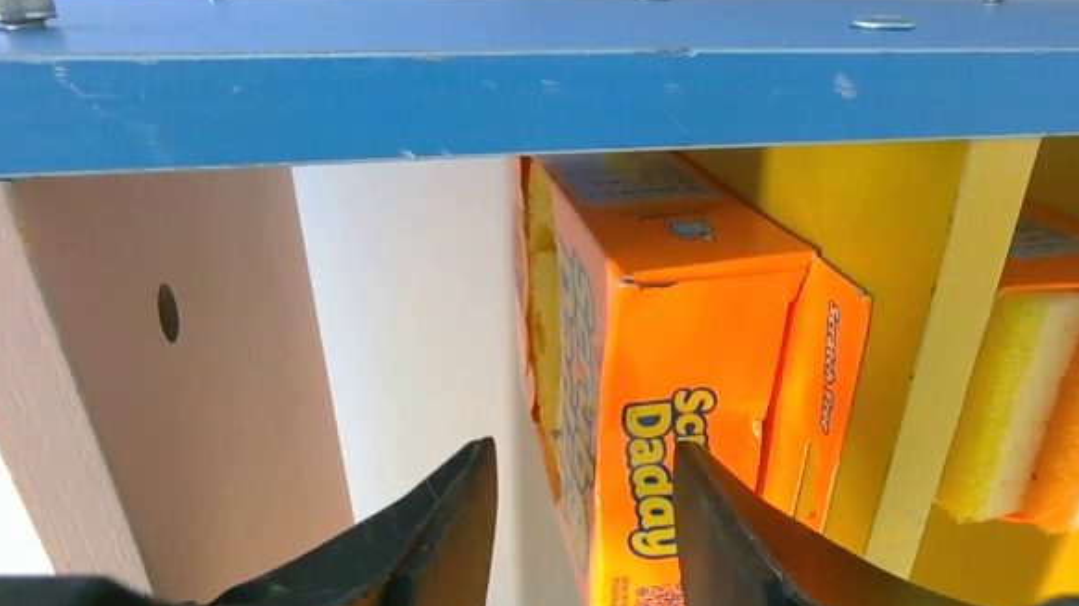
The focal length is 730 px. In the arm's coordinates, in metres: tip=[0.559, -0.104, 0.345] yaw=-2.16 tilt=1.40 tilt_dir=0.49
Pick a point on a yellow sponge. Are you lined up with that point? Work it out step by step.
Yellow sponge: pixel (1033, 328)
Going straight down, the gripper lands at: (806, 439)
Error right in the picture ≈ -0.017 m, ignoring height (the point only appears right of the landing spot because of the viewpoint)
Error up in the picture ≈ 0.015 m
Picture right, in the arm's axes = (cos(yaw), sin(yaw)) = (cos(-2.16), sin(-2.16)) = (-0.556, -0.831)
Picture up, in the arm's axes = (-sin(yaw), cos(yaw)) = (0.831, -0.556)
Move = error right · picture right + error up · picture up = -0.017 · (-0.556, -0.831) + 0.015 · (0.831, -0.556) = (0.022, 0.006) m
New position = tip + move = (0.559, -0.104) + (0.022, 0.006) = (0.581, -0.098) m
Length of the move = √(0.022² + 0.006²) = 0.023 m
Lined up (within 0.02 m)? 0.023 ≥ 0.02, so no
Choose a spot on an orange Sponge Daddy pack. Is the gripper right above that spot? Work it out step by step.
Orange Sponge Daddy pack: pixel (709, 332)
Going straight down, the gripper lands at: (806, 439)
Error right in the picture ≈ -0.006 m
Error up in the picture ≈ 0.024 m
Picture right, in the arm's axes = (cos(yaw), sin(yaw)) = (cos(-2.16), sin(-2.16)) = (-0.556, -0.831)
Picture up, in the arm's axes = (-sin(yaw), cos(yaw)) = (0.831, -0.556)
Move = error right · picture right + error up · picture up = -0.006 · (-0.556, -0.831) + 0.024 · (0.831, -0.556) = (0.023, -0.008) m
New position = tip + move = (0.559, -0.104) + (0.023, -0.008) = (0.582, -0.112) m
Length of the move = √(0.023² + (-0.008)²) = 0.024 m
Lined up (within 0.02 m)? 0.024 ≥ 0.02, so no
